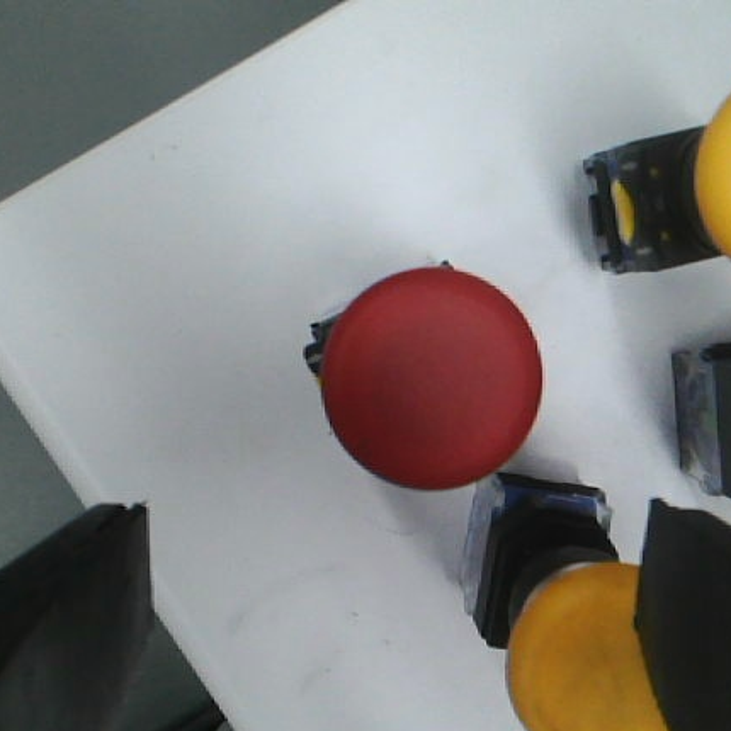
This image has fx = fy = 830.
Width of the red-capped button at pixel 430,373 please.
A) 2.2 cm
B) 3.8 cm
B

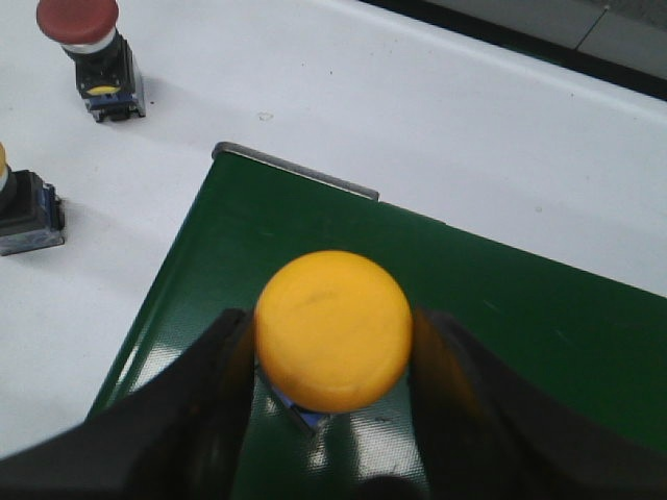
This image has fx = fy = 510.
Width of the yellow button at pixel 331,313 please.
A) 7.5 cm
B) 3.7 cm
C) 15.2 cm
B

